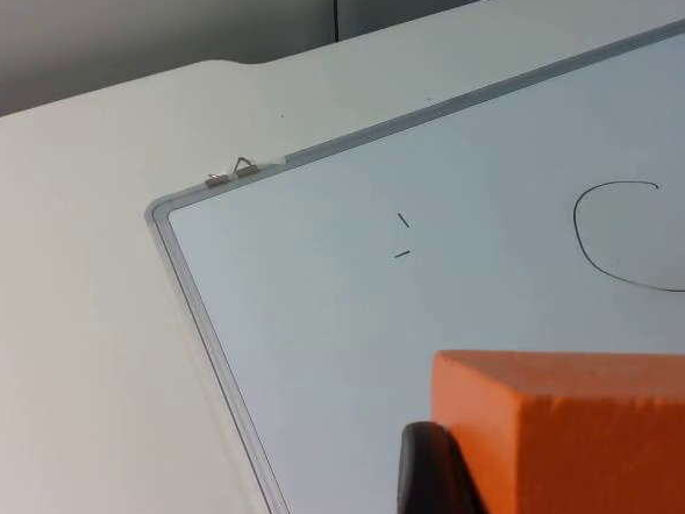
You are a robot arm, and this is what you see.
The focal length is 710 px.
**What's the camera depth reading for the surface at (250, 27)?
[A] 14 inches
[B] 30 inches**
B

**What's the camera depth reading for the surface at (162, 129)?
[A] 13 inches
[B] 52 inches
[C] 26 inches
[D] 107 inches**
C

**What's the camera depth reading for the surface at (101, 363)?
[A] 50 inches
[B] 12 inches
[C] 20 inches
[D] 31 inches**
C

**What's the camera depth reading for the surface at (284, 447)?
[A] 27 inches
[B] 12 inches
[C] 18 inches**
C

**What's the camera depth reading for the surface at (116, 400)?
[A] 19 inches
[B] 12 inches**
A

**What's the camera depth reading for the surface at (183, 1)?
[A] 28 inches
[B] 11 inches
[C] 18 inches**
A

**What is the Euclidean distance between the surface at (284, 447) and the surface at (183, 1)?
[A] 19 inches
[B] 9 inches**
A

